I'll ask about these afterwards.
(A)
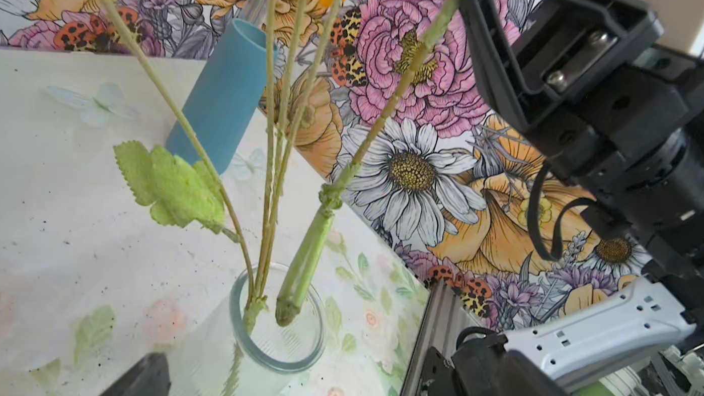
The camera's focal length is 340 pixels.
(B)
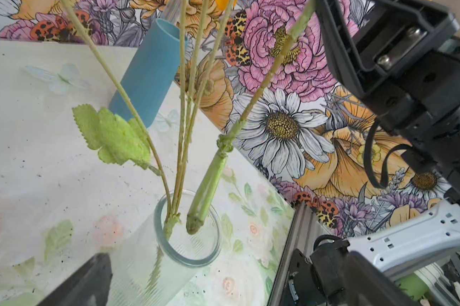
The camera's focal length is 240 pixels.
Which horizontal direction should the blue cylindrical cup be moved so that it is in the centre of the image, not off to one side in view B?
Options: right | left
right
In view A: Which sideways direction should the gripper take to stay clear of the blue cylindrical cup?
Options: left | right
right
